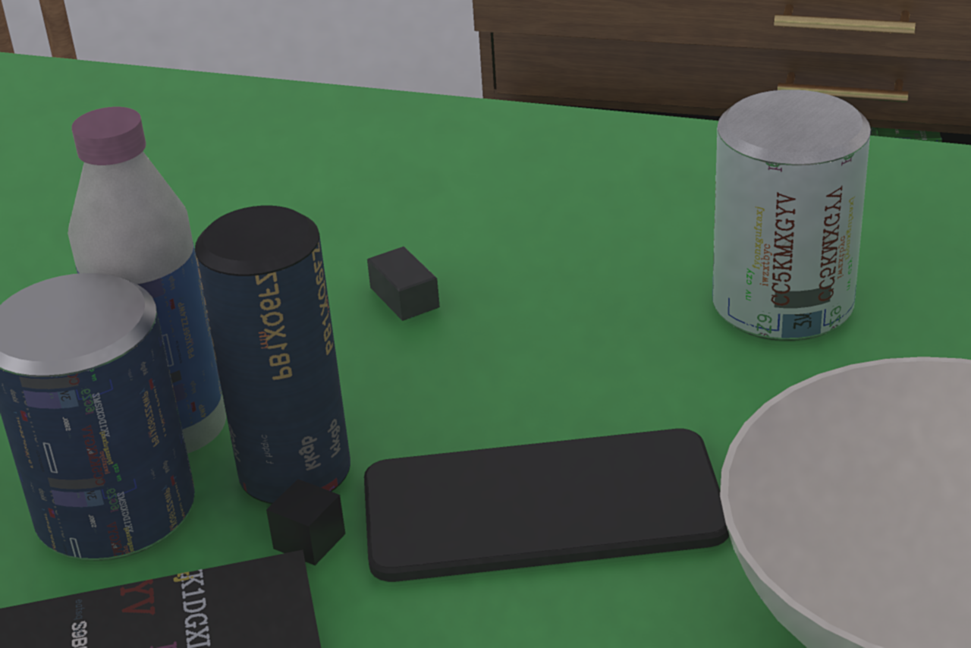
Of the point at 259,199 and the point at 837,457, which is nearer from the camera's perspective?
the point at 837,457

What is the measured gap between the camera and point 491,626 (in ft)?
2.149

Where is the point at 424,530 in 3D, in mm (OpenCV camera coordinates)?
(-27, 91, 694)

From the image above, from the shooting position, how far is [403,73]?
2.496 m

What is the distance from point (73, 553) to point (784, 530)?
1.018 ft

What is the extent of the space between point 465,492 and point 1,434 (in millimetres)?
242

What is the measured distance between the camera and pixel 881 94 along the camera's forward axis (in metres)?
1.547

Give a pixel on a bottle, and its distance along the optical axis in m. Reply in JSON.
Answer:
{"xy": [146, 254], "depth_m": 0.697}

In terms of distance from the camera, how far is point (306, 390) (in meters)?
0.688

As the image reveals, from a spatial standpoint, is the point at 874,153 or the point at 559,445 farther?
the point at 874,153

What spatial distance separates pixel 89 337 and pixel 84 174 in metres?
0.083

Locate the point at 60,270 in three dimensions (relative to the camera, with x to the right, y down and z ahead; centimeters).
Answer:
(-24.5, -3.1, 90.6)

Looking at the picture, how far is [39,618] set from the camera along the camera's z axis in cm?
66.0

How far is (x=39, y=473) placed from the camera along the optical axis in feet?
2.209

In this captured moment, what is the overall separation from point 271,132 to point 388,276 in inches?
9.13

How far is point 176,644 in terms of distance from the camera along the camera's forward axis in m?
0.643

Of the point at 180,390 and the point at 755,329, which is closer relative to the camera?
the point at 180,390

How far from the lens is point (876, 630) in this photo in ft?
2.085

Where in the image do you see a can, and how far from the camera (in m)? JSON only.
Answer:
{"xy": [274, 349], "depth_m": 0.670}
